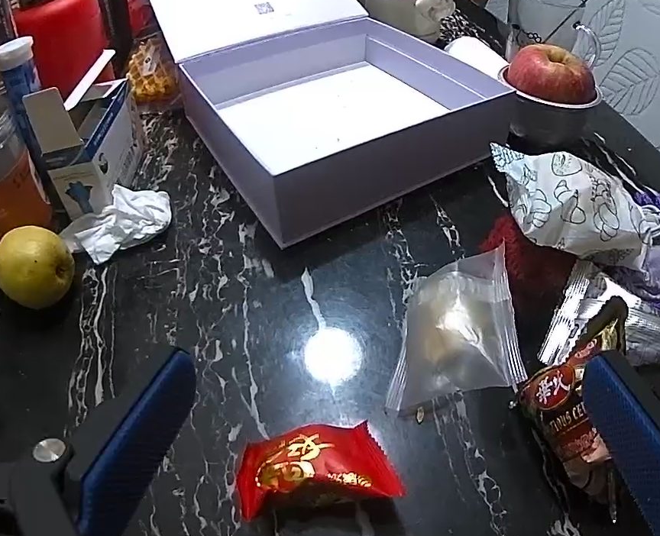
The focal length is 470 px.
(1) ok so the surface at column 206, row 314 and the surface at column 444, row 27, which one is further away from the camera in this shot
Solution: the surface at column 444, row 27
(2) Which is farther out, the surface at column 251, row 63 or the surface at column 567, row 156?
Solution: the surface at column 251, row 63
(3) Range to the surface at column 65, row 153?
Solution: ~0.284 m
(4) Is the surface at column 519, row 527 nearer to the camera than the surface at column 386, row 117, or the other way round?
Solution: the surface at column 519, row 527
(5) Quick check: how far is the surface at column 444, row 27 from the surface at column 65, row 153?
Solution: ~0.545 m
